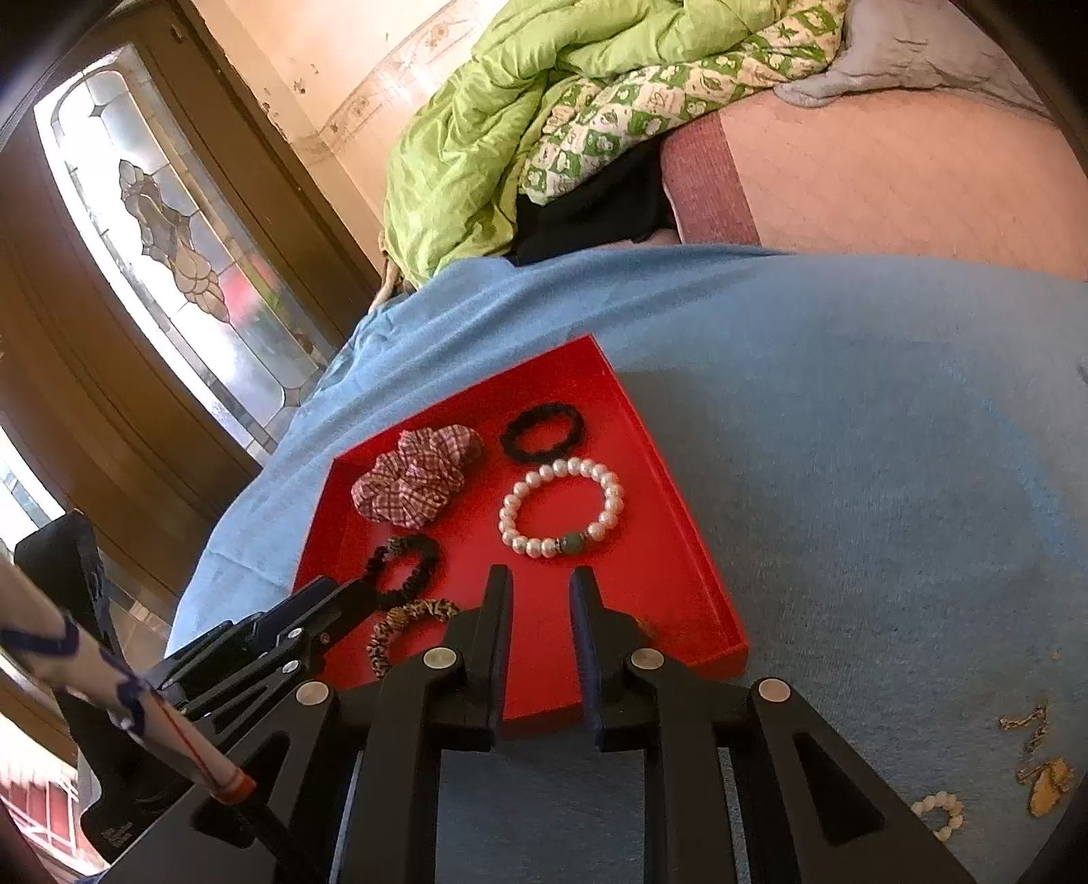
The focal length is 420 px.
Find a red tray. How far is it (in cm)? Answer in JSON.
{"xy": [655, 572], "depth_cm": 18.0}
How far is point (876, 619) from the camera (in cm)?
11.5
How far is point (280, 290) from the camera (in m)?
0.828
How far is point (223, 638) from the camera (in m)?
0.146
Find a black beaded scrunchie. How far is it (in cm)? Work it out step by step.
Pixel: (553, 409)
Edges: (502, 447), (583, 421)
Apparent span = sqrt((583 - 502)^2 + (447 - 421)^2) = 85 px
True span ≈ 5.6 cm
Distance = focal length * true span / apparent span = 420 * 5.6 / 85 = 27.7 cm
